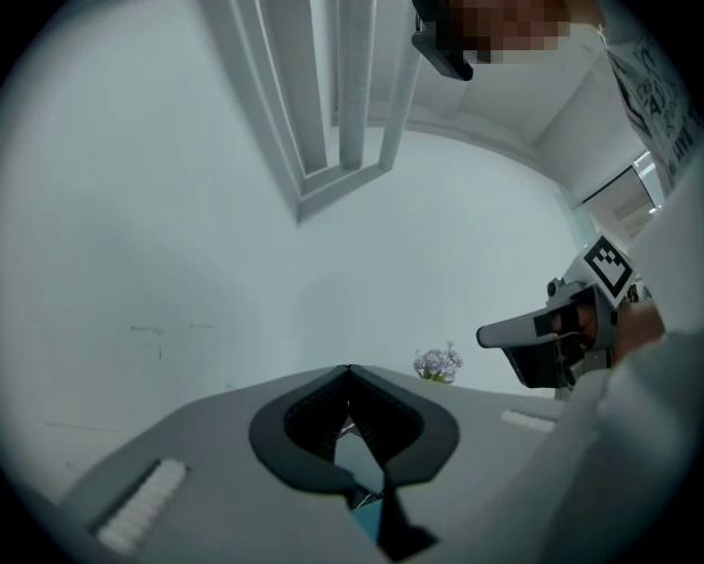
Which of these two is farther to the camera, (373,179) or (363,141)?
(373,179)

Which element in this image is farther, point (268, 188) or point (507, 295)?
point (507, 295)

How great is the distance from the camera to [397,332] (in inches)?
28.53

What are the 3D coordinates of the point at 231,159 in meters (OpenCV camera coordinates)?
(-0.277, -0.285, 0.296)

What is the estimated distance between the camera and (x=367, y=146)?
1022mm

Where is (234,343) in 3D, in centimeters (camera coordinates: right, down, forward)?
(-27.4, 14.3, 34.2)

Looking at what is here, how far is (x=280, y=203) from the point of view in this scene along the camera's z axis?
24.13 inches

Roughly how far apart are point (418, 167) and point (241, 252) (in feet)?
3.797

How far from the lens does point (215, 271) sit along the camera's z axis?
291mm

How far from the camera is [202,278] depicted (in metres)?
0.257

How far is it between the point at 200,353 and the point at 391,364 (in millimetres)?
679

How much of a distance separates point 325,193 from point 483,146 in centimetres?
154.1

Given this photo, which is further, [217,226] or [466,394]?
[217,226]

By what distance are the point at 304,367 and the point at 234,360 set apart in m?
0.399

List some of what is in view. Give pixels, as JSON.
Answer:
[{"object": "blue notebook", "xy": [358, 461]}]

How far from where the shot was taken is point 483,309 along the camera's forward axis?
74.5 cm

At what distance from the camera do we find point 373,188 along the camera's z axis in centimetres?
91.6

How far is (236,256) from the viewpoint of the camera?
1.200 feet
